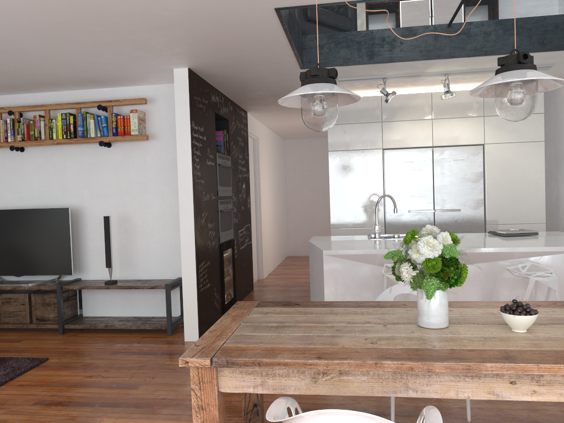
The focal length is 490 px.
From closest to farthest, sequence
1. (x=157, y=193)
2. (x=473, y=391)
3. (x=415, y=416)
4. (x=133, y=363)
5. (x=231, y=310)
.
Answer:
(x=473, y=391)
(x=231, y=310)
(x=415, y=416)
(x=133, y=363)
(x=157, y=193)

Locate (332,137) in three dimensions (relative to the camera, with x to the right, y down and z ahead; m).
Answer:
(0.59, -0.87, 5.76)

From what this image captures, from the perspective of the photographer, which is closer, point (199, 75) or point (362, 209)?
point (199, 75)

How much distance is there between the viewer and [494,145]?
18.0ft

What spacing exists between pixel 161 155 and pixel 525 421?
3.92m

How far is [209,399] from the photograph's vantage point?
72.6 inches

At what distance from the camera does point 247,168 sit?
6727 mm

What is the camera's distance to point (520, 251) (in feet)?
12.1

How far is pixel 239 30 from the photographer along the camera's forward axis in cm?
347

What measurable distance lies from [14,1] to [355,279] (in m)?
2.99

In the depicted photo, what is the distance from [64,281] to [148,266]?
0.94 metres

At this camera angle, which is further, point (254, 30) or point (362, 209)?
point (362, 209)

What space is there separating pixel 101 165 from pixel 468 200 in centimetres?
408

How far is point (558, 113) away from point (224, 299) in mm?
4372

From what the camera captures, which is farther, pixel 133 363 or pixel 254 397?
pixel 133 363

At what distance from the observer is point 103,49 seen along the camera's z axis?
3.80 m

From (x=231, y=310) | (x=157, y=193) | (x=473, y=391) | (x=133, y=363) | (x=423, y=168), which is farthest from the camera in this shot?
(x=423, y=168)

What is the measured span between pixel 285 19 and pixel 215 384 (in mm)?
2510

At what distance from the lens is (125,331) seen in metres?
4.93

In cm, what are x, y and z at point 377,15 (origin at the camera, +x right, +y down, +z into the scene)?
(80, -165, 410)

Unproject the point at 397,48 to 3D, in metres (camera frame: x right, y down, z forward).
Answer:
(1.05, -1.48, 4.43)

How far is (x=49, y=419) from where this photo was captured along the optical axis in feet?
9.80

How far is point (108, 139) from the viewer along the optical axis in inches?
196
